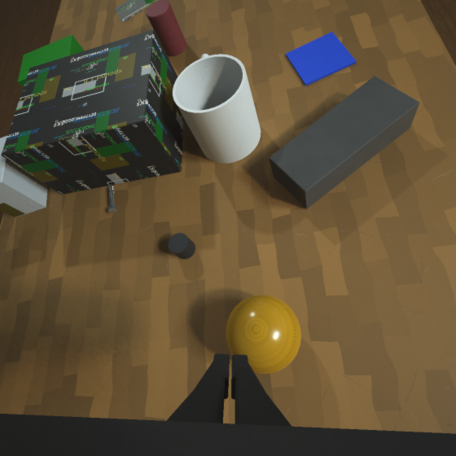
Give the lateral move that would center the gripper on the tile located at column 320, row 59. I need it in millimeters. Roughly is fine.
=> right by 107 millimetres
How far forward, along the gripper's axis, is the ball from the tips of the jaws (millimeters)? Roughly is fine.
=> 80 millimetres
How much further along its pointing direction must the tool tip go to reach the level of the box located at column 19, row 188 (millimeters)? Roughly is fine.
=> 231 millimetres
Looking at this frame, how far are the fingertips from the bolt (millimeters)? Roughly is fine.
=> 290 millimetres
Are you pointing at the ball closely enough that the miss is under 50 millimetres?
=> yes
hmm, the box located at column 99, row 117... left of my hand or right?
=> left
